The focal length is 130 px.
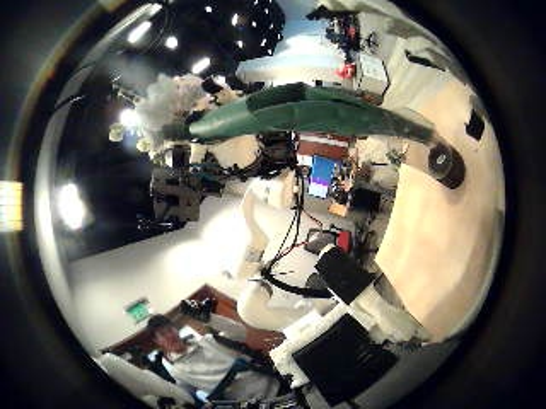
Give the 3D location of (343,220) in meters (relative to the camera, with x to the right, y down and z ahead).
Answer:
(1.523, 0.392, 2.380)

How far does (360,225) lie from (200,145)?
2.697m

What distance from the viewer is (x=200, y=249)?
210.3 centimetres

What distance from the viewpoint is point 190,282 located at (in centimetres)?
143.1

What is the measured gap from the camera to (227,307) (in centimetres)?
128.2

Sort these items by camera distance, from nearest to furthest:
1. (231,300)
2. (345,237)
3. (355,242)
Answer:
(231,300) → (345,237) → (355,242)

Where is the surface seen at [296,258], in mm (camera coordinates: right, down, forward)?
(451, 949, 2019)

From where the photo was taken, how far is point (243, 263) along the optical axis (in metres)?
0.362

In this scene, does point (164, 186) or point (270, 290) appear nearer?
point (164, 186)

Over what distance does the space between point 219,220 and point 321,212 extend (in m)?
2.212

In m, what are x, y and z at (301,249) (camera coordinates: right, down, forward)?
(0.559, 0.841, 2.125)

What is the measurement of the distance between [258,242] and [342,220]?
2529 mm

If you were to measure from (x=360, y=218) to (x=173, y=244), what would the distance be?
362.9cm

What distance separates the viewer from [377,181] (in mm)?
1664

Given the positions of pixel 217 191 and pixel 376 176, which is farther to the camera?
pixel 376 176

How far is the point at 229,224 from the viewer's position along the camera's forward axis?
2.594 meters

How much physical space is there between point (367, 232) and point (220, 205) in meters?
3.098

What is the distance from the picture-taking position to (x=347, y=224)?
7.572 feet

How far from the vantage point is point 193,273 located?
158.9cm

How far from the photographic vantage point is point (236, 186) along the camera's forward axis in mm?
2924

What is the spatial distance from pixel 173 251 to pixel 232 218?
1.350 m

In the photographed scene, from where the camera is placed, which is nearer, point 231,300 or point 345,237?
point 231,300

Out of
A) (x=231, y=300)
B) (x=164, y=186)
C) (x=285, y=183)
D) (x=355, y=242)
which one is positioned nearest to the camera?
(x=164, y=186)
